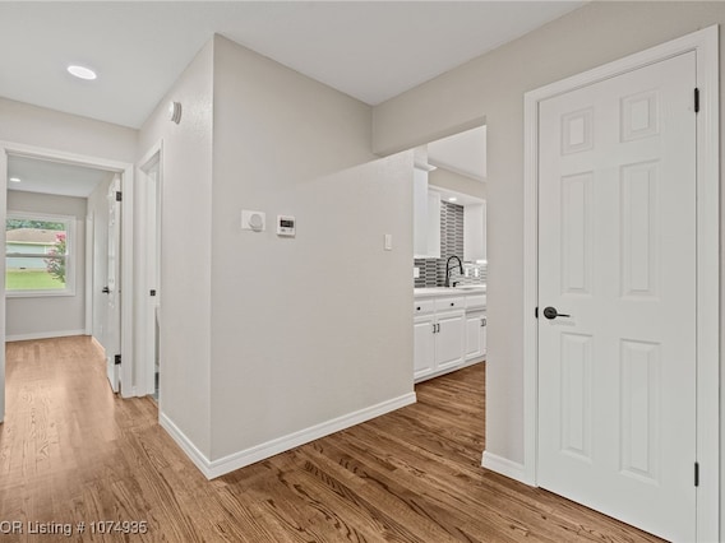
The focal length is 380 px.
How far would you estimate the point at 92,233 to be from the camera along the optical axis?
6351 millimetres

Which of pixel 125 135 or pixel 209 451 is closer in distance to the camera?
pixel 209 451

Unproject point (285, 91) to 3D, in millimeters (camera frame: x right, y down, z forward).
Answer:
(-514, -1199, 2513)

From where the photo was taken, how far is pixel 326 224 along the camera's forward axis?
2743 mm

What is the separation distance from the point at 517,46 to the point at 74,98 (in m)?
3.21

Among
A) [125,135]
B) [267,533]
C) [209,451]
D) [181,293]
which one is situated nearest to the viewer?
[267,533]

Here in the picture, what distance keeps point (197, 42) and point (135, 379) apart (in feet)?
9.44

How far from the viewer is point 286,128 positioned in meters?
2.51

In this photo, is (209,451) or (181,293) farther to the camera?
(181,293)

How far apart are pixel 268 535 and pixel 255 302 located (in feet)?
3.97

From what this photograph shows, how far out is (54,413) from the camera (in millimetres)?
3011

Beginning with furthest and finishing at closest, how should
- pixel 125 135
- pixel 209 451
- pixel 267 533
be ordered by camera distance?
pixel 125 135 > pixel 209 451 > pixel 267 533

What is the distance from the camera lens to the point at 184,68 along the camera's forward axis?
8.23 feet

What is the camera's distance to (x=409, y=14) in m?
2.02

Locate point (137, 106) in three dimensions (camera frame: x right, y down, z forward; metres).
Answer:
(-1.83, -1.34, 3.05)

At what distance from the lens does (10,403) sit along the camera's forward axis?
3.20m

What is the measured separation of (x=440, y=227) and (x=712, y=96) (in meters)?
3.82

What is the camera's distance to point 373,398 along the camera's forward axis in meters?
3.08

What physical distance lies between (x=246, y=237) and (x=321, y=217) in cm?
60

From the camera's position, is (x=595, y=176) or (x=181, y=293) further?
(x=181, y=293)

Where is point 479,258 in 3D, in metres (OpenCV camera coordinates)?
(1.76, -0.20, 5.76)

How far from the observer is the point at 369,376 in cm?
306

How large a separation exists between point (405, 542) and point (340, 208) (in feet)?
6.79
